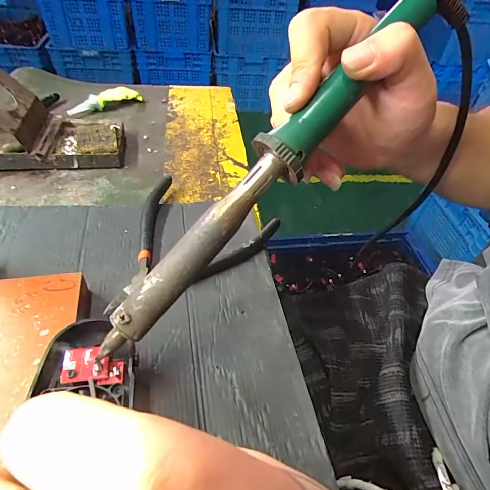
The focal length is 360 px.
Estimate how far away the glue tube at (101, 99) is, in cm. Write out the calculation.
Opposite edges: (66, 111), (142, 95)
Physical size ~ 9.7 cm
Apparent size = sqrt((142 - 66)**2 + (111 - 95)**2) = 78 px
Depth = focal length * physical size / apparent size = 360 * 9.7 / 78 = 44.8 cm
